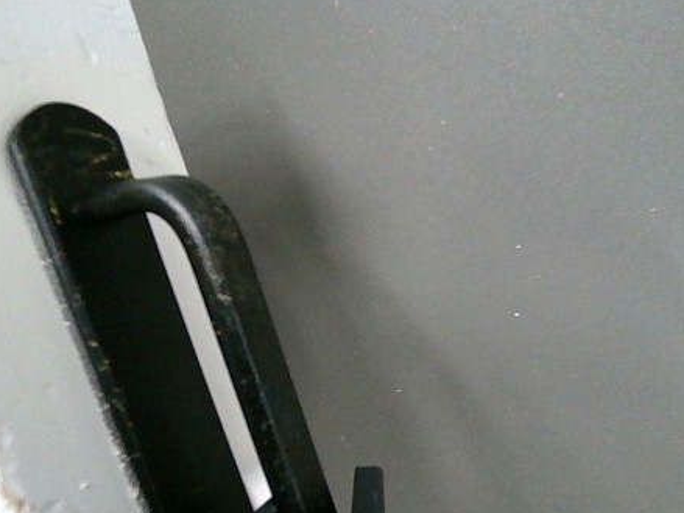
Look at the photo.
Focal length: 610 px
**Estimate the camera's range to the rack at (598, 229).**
I don't see a rack.

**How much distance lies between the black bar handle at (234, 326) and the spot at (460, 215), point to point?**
Close to 0.169 m.

